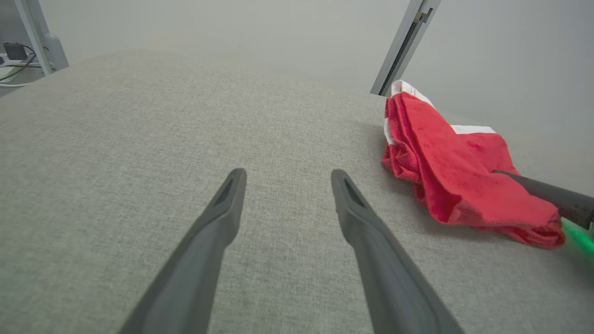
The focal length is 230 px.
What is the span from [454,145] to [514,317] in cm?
13.0

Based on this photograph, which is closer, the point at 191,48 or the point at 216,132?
the point at 216,132

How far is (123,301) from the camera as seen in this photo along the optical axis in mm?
113

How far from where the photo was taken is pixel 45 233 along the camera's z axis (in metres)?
0.13

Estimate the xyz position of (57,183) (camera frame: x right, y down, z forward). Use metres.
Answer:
(-0.170, 0.017, 0.152)

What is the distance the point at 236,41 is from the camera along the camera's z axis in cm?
63.1

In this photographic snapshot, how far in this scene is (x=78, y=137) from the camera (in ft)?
0.61

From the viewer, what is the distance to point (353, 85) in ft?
2.27

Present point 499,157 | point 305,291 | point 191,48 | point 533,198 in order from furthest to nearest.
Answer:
point 191,48, point 499,157, point 533,198, point 305,291

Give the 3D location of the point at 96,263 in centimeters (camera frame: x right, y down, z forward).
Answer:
(-11.4, 5.9, 12.3)

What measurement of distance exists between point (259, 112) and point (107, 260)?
190 millimetres

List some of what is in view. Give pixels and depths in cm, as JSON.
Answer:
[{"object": "red garment", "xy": [452, 171], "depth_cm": 18.2}]

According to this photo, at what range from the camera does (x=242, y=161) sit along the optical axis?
0.20 meters

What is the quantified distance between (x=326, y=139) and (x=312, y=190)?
77 millimetres

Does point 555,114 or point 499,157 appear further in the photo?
point 555,114

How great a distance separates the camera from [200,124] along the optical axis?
0.23 metres

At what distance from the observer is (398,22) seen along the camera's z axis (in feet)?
1.94

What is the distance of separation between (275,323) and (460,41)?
0.79 meters
